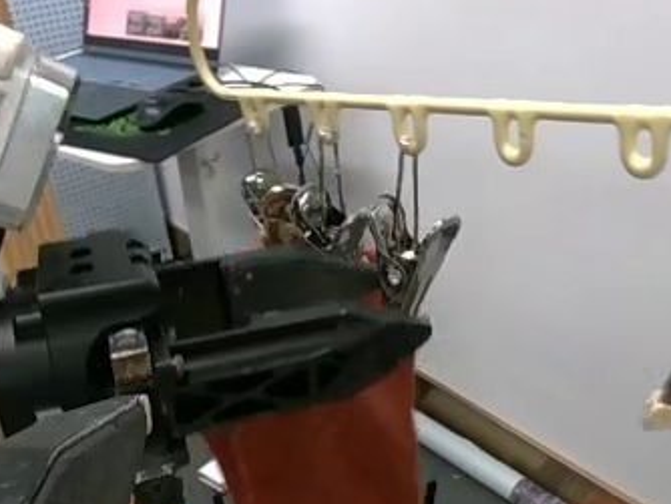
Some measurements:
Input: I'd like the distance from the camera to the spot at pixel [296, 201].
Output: 23.8 centimeters
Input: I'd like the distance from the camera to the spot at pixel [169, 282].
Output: 19.8 centimeters
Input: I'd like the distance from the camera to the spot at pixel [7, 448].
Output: 8.0 centimeters
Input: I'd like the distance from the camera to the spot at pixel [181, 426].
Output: 18.7 centimeters
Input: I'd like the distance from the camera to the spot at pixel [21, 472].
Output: 7.5 centimeters
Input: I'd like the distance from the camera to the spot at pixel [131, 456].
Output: 9.9 centimeters
